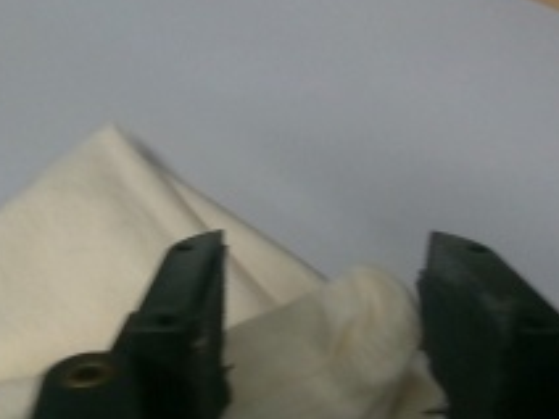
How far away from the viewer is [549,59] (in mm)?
184

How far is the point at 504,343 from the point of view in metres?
0.07

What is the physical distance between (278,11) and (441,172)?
0.287 ft

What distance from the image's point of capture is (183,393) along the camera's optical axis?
7.1cm

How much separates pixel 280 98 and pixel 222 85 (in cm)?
2.0

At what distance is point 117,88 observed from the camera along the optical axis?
19.4cm

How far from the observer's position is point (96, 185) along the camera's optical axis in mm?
170

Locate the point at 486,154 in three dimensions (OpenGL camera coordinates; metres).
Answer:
(0.058, 0.015, -0.164)

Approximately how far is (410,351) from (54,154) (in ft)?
0.41

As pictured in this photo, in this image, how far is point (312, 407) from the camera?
0.10 m

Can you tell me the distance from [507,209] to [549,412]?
0.09 metres

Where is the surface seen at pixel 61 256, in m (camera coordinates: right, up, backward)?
(-0.060, -0.013, -0.157)

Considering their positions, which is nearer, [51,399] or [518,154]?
[51,399]

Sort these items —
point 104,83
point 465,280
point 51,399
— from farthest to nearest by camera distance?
point 104,83, point 465,280, point 51,399

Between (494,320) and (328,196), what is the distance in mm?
90

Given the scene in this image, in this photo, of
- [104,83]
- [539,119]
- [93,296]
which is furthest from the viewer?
[104,83]

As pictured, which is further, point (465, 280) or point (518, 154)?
point (518, 154)

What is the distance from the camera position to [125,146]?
17.8 centimetres

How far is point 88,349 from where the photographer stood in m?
0.13

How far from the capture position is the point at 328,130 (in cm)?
17.4

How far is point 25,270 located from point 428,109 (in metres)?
0.12

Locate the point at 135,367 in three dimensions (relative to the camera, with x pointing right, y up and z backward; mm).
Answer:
(-18, -20, -71)

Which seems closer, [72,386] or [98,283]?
[72,386]
